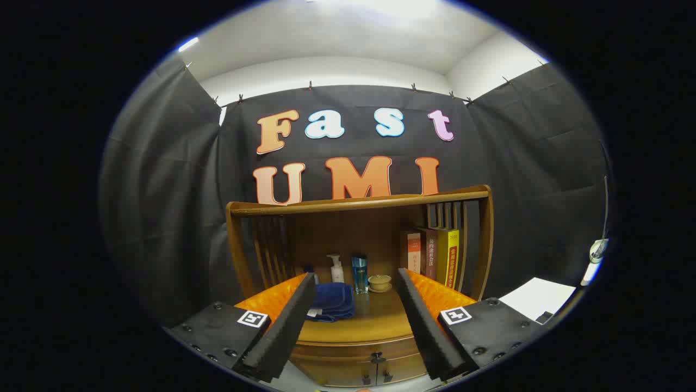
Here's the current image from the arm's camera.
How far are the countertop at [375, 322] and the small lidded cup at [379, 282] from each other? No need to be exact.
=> around 0.19 m
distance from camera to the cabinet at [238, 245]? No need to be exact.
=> around 0.28 m
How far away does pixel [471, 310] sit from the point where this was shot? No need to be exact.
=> around 0.06 m
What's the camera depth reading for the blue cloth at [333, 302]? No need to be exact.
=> around 0.43 m
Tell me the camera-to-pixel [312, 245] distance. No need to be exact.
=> around 0.63 m
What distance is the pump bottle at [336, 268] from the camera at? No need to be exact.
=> around 0.60 m
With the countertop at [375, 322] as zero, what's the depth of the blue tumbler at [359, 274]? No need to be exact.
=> around 0.19 m
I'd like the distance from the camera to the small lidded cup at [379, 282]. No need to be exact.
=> around 0.56 m
